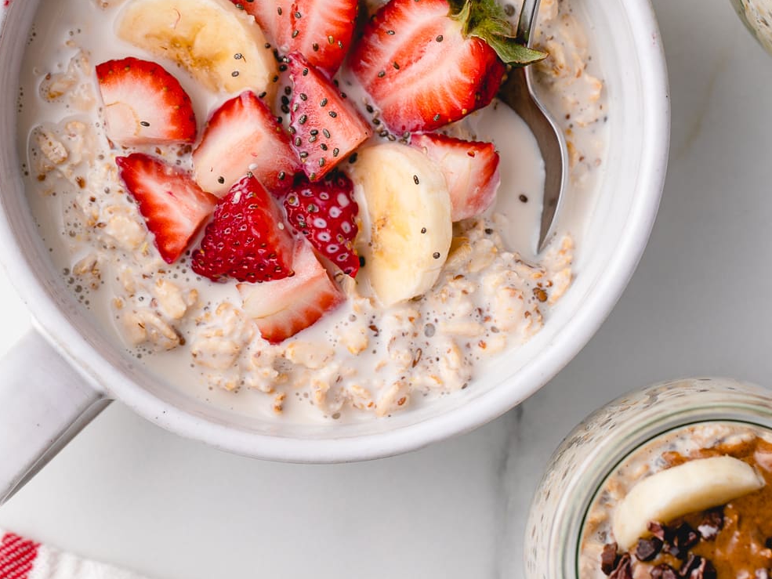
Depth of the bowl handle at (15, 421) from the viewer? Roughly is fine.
420 millimetres.
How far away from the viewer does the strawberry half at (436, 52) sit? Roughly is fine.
430 millimetres.
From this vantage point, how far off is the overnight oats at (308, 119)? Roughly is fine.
437 millimetres.
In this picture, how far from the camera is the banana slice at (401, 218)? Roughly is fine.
433 millimetres.
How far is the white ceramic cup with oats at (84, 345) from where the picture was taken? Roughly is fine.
423 millimetres.
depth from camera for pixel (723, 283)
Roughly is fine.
471 millimetres.
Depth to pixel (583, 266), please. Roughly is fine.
445 millimetres.
